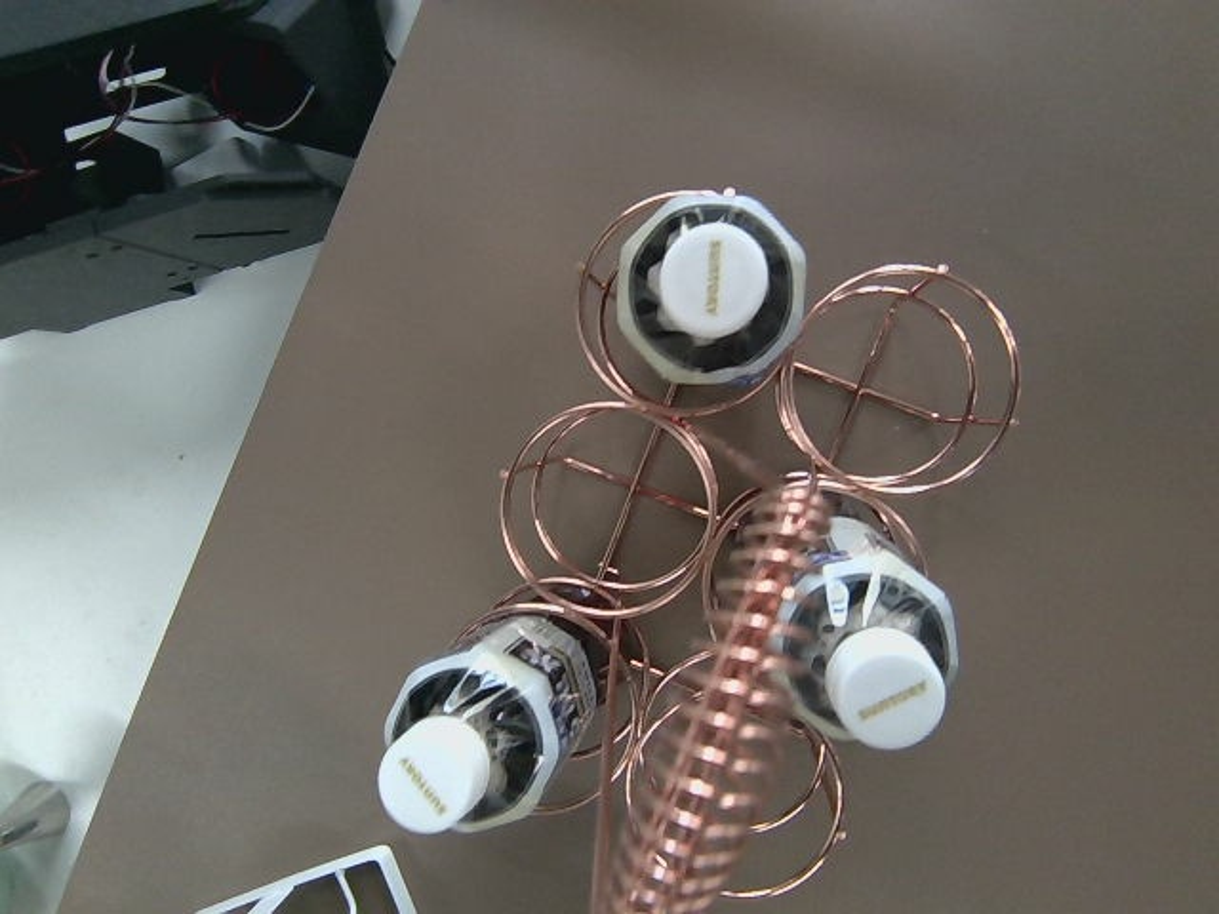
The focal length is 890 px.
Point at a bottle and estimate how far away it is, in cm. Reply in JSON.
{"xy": [873, 648], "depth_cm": 27.2}
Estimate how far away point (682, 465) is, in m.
0.46
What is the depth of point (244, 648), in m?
0.50
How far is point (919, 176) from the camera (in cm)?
43.9
